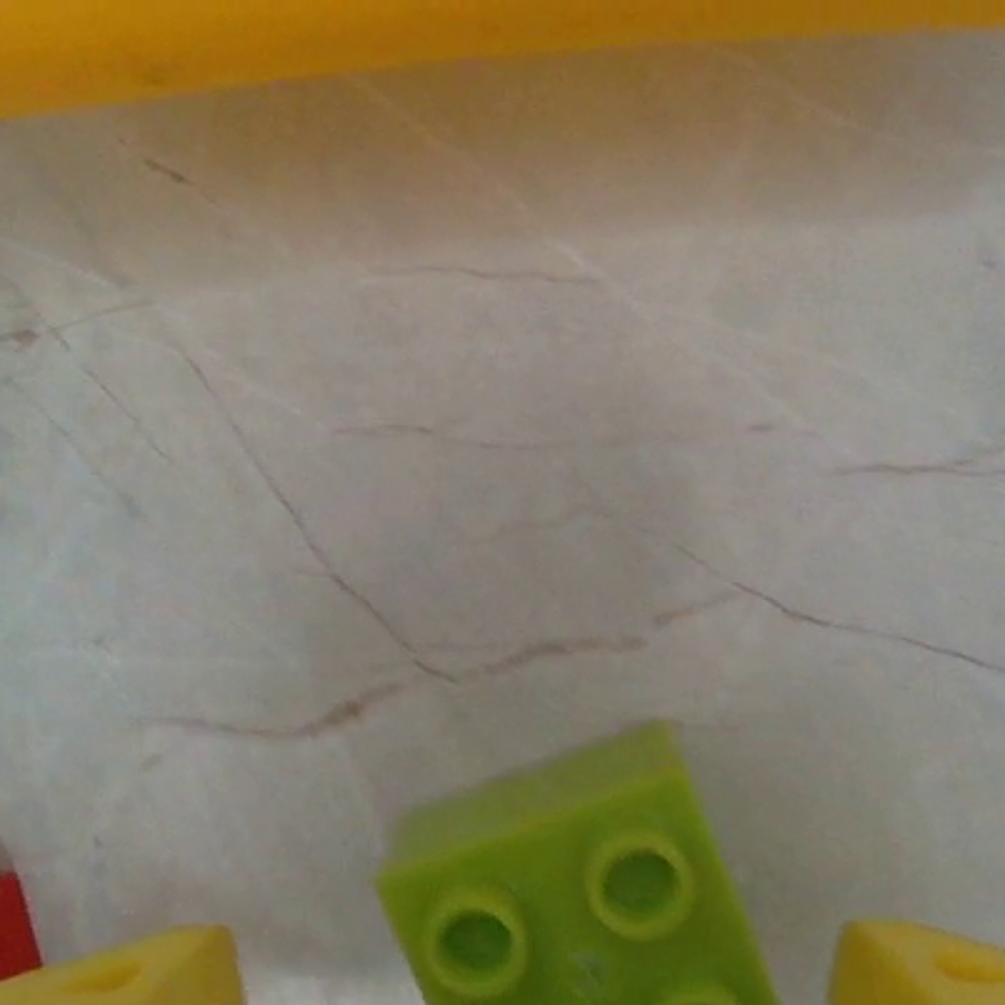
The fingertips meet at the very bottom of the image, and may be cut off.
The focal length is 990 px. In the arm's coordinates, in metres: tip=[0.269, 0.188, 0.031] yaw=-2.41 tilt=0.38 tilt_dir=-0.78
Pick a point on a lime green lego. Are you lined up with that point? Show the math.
Lime green lego: at (586, 966)
Spot straight below the gripper: (534, 973)
Offset right in the picture ≈ 0.005 m
Offset up in the picture ≈ 0.003 m
Picture right, in the arm's axes = (cos(yaw), sin(yaw)) = (cos(-2.41), sin(-2.41)) = (-0.744, -0.668)
Picture up, in the arm's axes = (-sin(yaw), cos(yaw)) = (0.668, -0.744)
Move = offset right × picture right + offset up × picture up = 0.005 × (-0.744, -0.668) + 0.003 × (0.668, -0.744) = (-0.002, -0.006) m
Goal = tip + move = (0.269, 0.188) + (-0.002, -0.006) = (0.267, 0.182) m
Distance to move = √((-0.002)² + (-0.006)²) = 0.006 m
Lined up (within 0.02 m)? 0.006 < 0.02, so yes
